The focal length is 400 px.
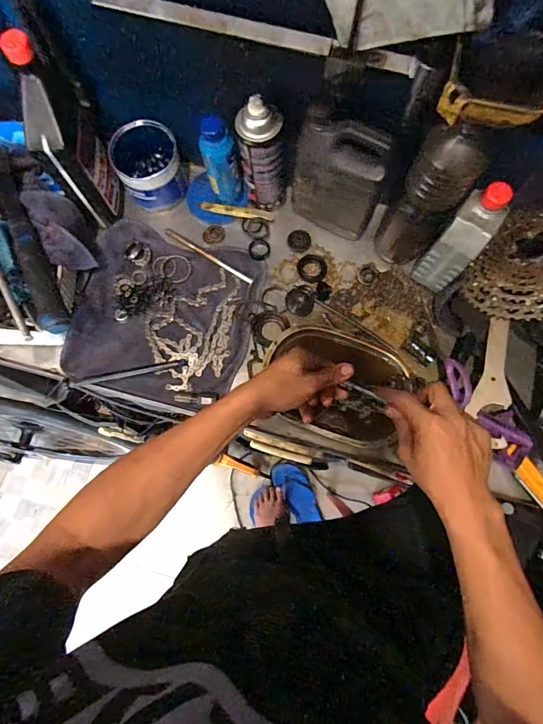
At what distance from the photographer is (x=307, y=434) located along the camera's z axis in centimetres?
56.1

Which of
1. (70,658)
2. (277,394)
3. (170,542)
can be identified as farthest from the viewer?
(170,542)

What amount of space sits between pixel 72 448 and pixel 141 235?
83.8 cm

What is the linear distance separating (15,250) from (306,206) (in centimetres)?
42.4

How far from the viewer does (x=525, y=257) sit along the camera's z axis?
542 millimetres

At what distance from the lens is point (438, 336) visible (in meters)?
0.60

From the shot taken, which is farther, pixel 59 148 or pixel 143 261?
pixel 143 261

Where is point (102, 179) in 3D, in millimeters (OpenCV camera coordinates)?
(-255, -274, 595)

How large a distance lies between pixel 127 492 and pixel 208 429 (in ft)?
0.33

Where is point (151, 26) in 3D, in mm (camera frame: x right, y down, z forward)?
(-143, -402, 474)

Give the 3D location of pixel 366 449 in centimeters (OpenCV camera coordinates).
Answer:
(13.3, 12.2, 55.5)

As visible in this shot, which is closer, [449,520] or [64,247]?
[449,520]

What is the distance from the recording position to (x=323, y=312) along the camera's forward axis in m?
0.63

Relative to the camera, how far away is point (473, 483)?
39.6cm

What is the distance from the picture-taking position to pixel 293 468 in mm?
1333

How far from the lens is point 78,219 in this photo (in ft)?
2.04

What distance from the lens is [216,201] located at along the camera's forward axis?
2.171ft

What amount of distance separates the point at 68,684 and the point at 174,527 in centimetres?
111.9

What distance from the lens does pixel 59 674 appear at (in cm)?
23.5

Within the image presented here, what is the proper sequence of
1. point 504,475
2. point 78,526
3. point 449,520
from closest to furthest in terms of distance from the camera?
1. point 78,526
2. point 449,520
3. point 504,475

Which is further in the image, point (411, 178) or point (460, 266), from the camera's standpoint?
point (460, 266)

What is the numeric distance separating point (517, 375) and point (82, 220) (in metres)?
0.72

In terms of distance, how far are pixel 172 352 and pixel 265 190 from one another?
0.29 metres
